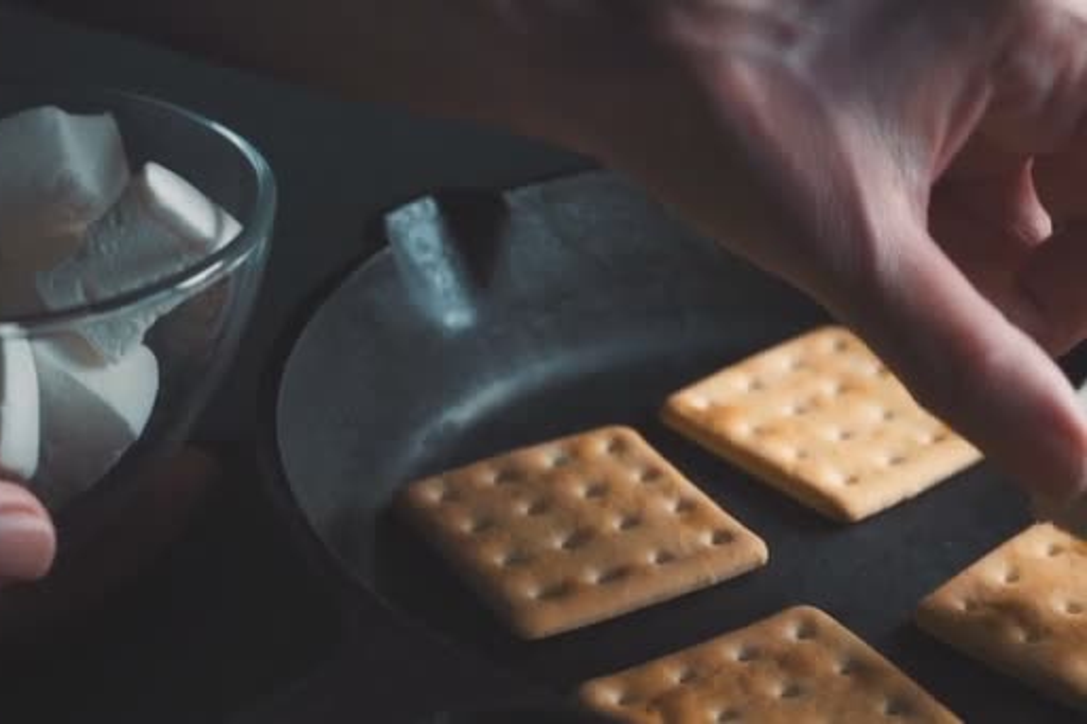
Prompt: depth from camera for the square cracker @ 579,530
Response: That's 54.6 cm.

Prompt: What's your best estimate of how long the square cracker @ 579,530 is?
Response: Estimated 7.7 cm.

